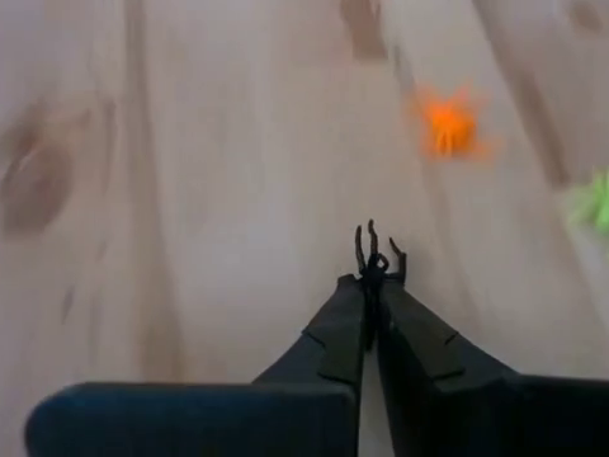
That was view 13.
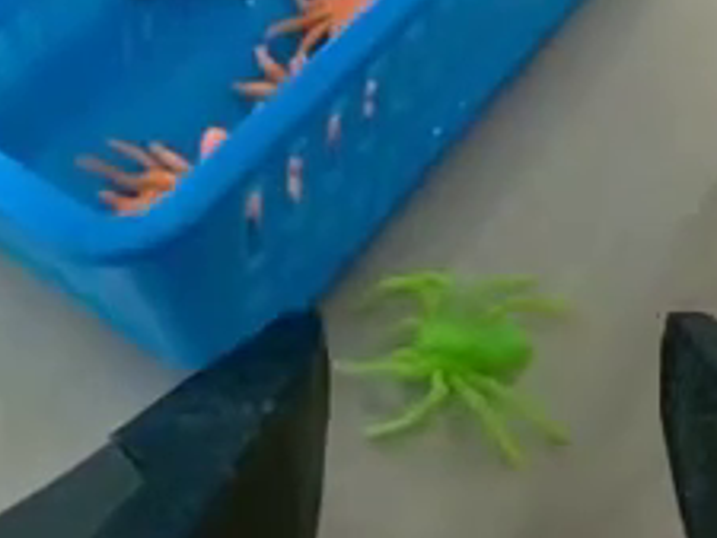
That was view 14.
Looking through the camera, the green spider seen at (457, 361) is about 14.3 cm away.
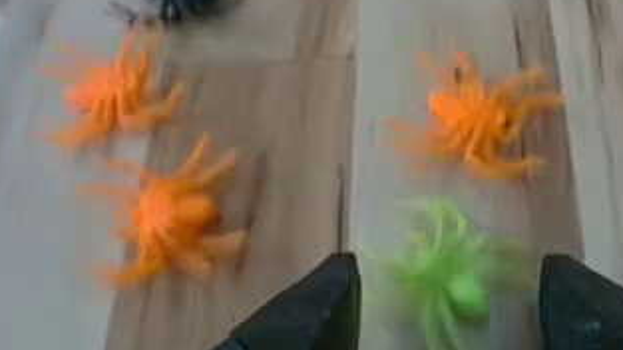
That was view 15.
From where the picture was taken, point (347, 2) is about 15.2 cm away.
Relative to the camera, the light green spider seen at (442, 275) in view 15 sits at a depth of 11.7 cm.
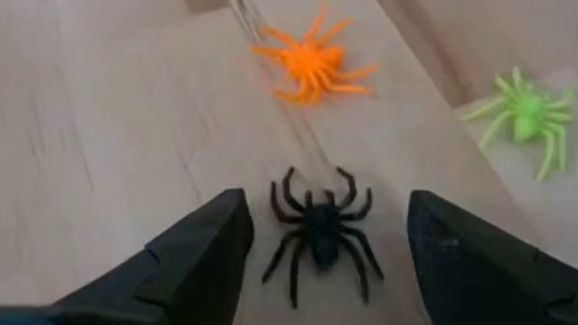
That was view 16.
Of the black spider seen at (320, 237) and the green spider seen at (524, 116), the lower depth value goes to the black spider.
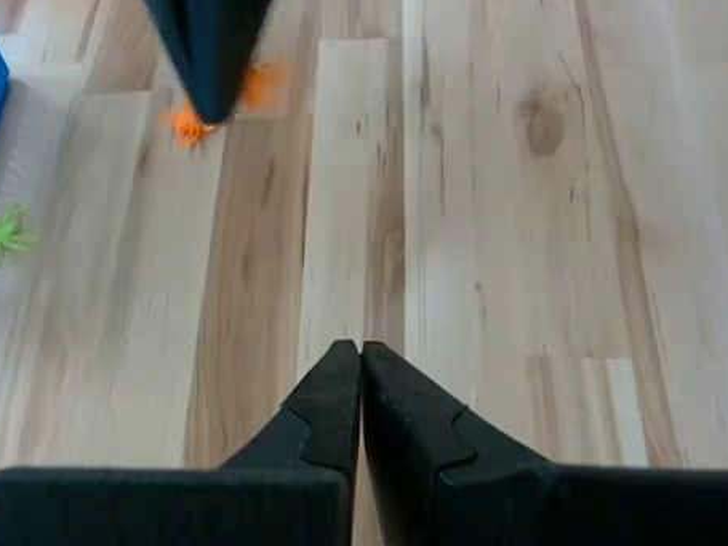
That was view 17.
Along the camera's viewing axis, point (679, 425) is 20.4 cm out.
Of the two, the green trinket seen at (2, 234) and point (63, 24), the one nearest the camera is the green trinket seen at (2, 234).
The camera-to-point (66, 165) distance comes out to 25.0 cm.
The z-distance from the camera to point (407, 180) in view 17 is 24.3 cm.
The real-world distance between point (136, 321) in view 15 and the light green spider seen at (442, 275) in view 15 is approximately 5.7 cm.
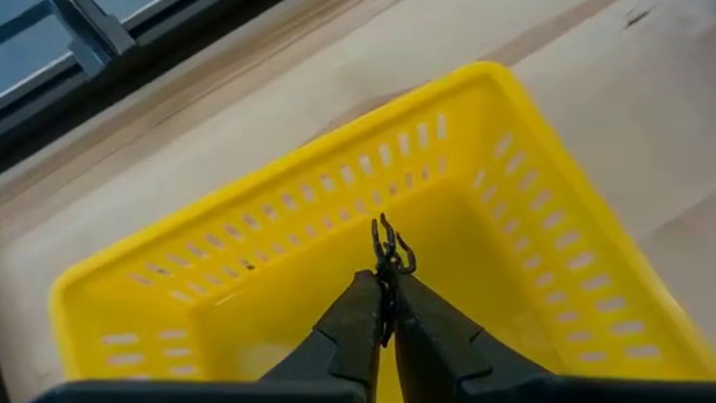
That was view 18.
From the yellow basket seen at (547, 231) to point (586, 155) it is 6.1 cm.
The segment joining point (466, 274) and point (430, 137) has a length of 5.6 cm.
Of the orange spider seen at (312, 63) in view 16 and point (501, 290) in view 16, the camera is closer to point (501, 290) in view 16.
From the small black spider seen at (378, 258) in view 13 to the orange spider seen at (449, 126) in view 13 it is 4.7 cm.
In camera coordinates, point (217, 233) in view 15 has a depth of 13.0 cm.
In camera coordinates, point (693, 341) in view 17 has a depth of 21.5 cm.
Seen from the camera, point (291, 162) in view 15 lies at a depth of 13.5 cm.
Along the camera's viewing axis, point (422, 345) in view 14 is 14.4 cm out.
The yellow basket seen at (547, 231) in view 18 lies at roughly 13.5 cm from the camera.
